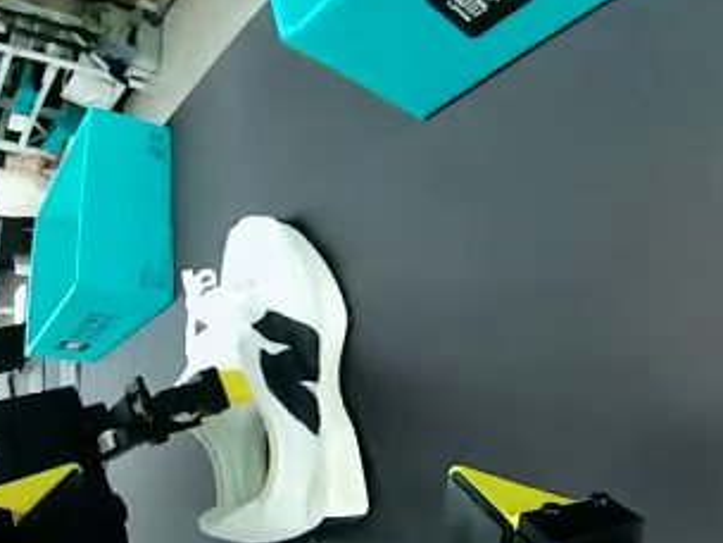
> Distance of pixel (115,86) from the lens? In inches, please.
125 inches
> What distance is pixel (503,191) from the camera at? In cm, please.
33 centimetres
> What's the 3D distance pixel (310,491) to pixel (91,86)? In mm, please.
3662 millimetres
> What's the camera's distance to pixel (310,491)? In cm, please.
34 centimetres
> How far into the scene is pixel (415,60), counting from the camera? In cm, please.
32 centimetres
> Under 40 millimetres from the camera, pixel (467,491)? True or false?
false
